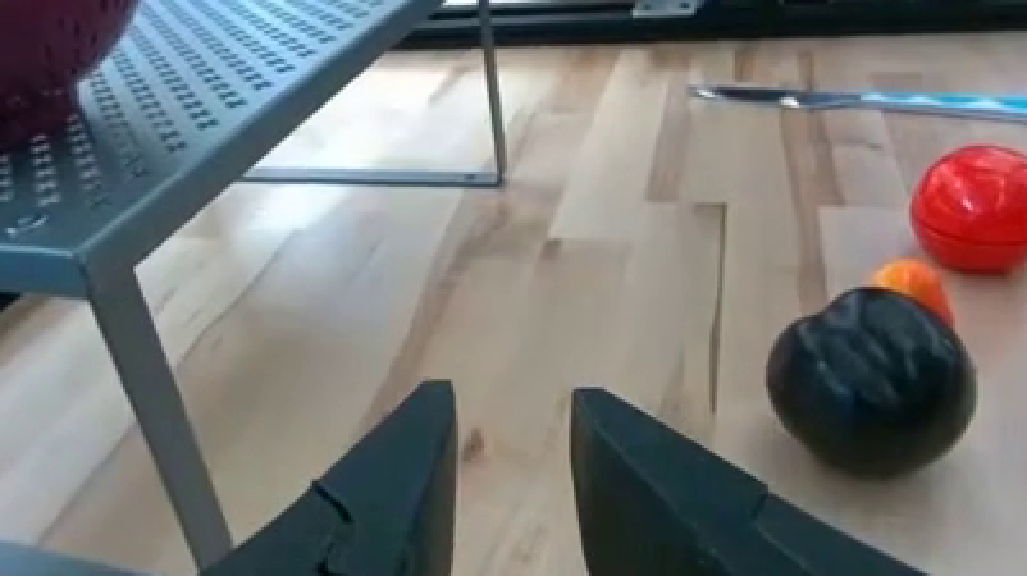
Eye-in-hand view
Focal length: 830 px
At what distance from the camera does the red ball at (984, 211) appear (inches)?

13.2

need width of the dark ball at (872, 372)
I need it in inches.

2.2

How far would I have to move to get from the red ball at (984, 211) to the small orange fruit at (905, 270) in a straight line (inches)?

2.2

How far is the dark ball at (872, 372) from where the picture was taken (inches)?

9.6

